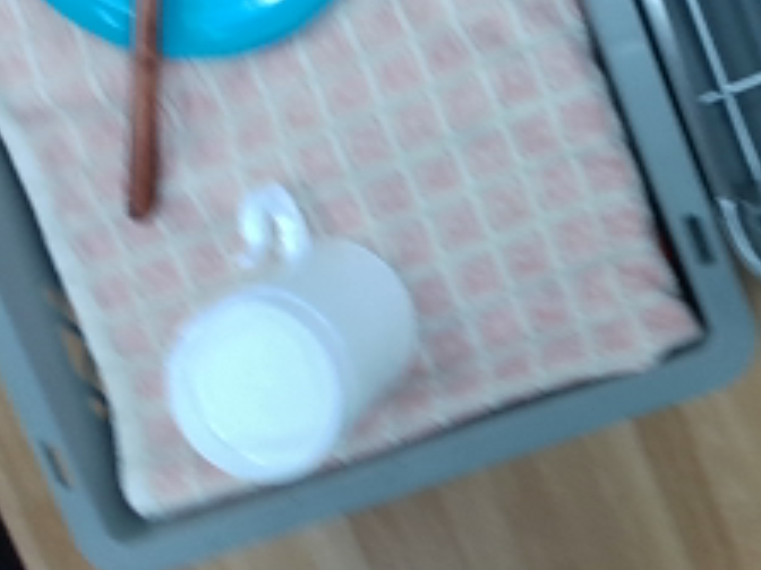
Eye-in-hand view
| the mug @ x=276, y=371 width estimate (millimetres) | 67 |
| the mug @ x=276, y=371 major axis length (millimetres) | 101 |
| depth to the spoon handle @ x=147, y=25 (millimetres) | 416 |
